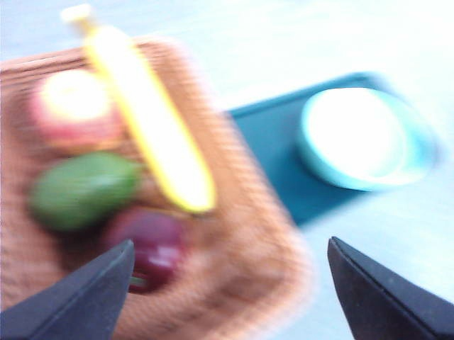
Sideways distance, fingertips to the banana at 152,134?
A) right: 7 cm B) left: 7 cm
B) left: 7 cm
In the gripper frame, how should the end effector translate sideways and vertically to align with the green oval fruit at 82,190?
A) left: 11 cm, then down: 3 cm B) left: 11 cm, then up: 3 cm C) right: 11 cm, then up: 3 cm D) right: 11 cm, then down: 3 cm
A) left: 11 cm, then down: 3 cm
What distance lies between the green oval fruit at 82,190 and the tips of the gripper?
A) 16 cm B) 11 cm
A) 16 cm
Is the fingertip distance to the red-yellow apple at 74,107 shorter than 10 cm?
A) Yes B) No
B) No
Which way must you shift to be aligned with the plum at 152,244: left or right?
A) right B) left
B) left
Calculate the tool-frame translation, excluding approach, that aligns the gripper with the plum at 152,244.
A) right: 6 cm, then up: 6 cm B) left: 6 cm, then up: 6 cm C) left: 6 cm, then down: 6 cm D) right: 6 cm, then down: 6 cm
C) left: 6 cm, then down: 6 cm
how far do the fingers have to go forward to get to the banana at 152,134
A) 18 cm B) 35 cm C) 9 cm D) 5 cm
A) 18 cm
